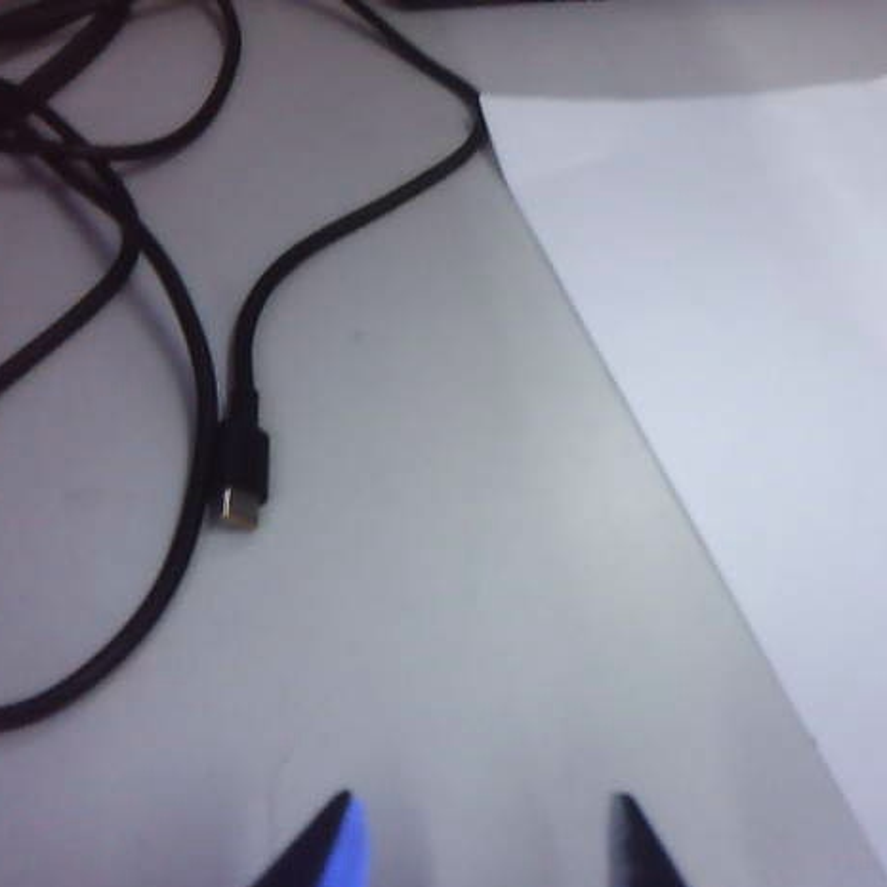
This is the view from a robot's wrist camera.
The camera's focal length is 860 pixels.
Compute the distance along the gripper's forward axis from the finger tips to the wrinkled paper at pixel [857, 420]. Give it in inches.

5.1

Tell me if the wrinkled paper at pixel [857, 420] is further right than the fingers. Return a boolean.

True

